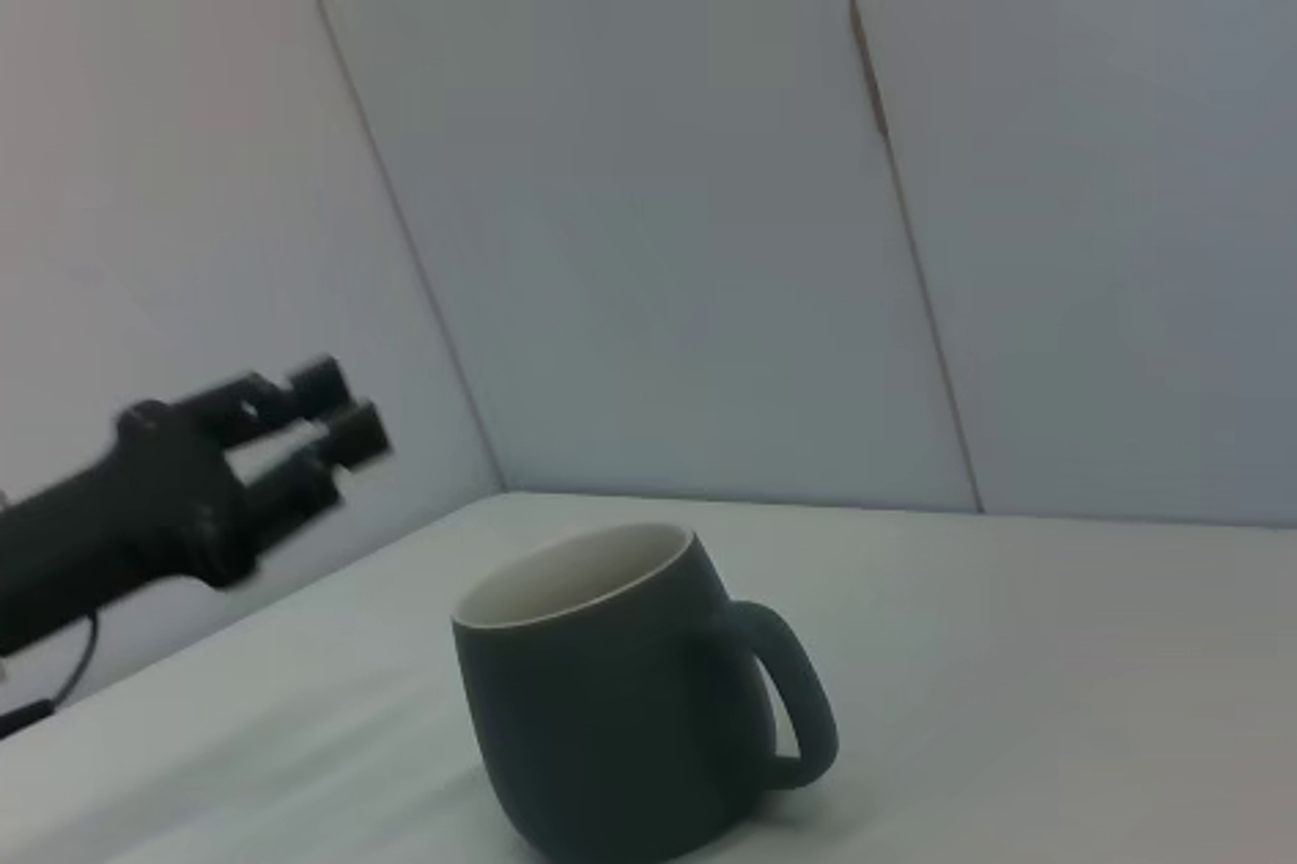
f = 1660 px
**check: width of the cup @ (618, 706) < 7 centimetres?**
No

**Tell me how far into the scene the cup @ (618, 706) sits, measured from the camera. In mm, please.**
About 501 millimetres.

